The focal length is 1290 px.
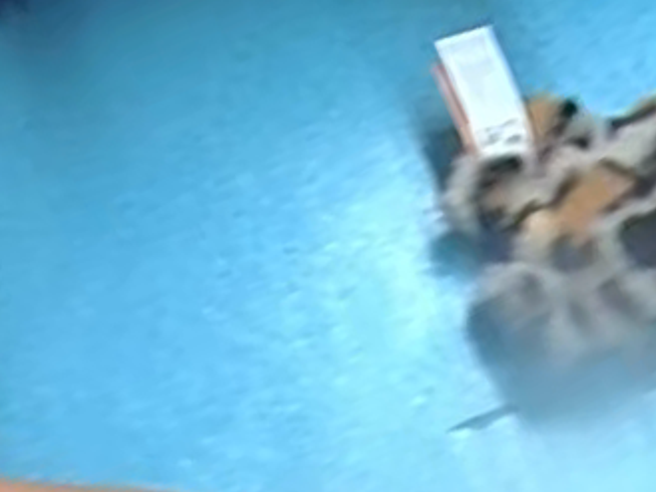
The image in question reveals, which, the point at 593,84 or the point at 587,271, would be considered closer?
the point at 587,271

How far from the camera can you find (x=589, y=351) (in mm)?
372

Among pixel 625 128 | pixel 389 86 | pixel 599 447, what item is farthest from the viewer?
pixel 389 86

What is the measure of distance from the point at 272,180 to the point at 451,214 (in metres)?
0.07

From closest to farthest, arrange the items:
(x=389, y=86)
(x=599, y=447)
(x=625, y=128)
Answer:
(x=599, y=447) → (x=625, y=128) → (x=389, y=86)

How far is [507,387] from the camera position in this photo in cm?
38.5

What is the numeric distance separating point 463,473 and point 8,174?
0.18 metres

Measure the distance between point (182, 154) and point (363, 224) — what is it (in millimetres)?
65

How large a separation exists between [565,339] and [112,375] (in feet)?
0.44

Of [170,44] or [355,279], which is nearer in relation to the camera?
[355,279]

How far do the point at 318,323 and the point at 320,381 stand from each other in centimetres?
2.0

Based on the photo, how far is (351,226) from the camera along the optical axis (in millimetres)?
421

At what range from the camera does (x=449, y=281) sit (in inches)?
16.12

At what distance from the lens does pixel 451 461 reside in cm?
37.2

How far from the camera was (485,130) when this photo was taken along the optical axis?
16.20 inches

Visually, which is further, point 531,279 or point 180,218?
point 180,218

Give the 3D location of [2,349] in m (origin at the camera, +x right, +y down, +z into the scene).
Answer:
(-0.095, 0.031, 0.396)

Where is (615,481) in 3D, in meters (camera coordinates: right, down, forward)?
(0.082, 0.068, 0.364)

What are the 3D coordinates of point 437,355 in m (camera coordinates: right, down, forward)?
(0.033, 0.033, 0.393)

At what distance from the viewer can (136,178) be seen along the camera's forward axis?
1.412 ft

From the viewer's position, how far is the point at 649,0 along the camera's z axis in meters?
0.48

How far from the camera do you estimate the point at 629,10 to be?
18.67 inches

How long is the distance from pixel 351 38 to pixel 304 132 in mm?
46
